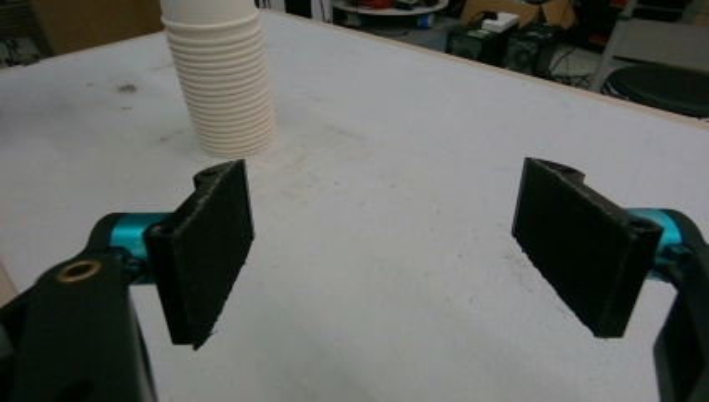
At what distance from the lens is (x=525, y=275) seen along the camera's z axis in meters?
0.22

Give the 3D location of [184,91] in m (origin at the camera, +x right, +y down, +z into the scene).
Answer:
(-0.135, -0.087, 0.289)

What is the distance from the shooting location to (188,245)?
0.07 metres

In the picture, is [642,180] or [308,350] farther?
[642,180]

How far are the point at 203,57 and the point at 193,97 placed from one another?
3.9 cm

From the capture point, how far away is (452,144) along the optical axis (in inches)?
13.14

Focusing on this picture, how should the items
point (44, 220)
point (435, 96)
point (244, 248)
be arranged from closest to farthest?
point (244, 248)
point (44, 220)
point (435, 96)

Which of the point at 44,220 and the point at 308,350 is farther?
the point at 44,220

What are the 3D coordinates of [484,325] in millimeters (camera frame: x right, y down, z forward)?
(71, 68, 198)

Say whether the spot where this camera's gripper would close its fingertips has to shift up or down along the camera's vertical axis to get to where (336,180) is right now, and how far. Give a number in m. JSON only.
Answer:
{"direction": "up", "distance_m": 0.023}

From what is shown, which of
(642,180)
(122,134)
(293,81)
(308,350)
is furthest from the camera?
(293,81)

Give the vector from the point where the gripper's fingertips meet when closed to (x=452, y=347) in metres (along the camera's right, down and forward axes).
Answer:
(0.042, 0.070, 0.076)

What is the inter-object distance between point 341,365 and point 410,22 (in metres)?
3.12

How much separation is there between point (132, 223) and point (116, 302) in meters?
0.03

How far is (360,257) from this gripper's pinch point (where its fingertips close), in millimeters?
125

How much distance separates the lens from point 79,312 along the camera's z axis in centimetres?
5.5

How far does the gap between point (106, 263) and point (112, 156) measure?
309mm

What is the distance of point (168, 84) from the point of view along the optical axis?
0.44 m

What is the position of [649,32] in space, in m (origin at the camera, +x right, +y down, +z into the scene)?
(1.201, -0.681, 1.468)

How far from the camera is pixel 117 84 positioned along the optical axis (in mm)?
436

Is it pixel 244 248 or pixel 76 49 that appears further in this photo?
pixel 76 49

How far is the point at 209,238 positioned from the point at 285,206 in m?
0.19

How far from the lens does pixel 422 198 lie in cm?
27.7

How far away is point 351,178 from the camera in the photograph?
11.64 inches

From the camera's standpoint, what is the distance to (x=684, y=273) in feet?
0.23

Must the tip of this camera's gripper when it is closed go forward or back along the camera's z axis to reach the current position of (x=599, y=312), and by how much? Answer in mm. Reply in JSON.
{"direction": "back", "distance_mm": 33}
